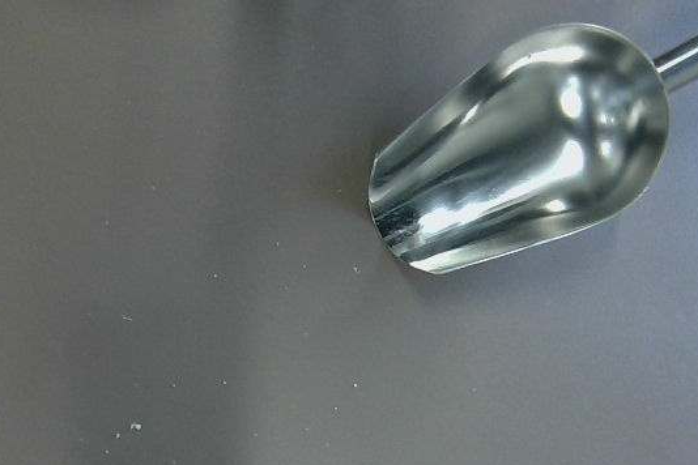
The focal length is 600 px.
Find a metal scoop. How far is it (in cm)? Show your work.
Location: (545, 143)
Endpoints: (528, 36), (616, 211)
Span in pixels = √((616 − 528)² + (211 − 36)²) = 196 px
True span ≈ 9.5 cm
Distance from the camera = focal length × true span / span in pixels = 600 × 9.5 / 196 = 29.1 cm
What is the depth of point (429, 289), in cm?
33.0
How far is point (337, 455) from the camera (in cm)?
32.9
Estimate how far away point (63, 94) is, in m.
0.319
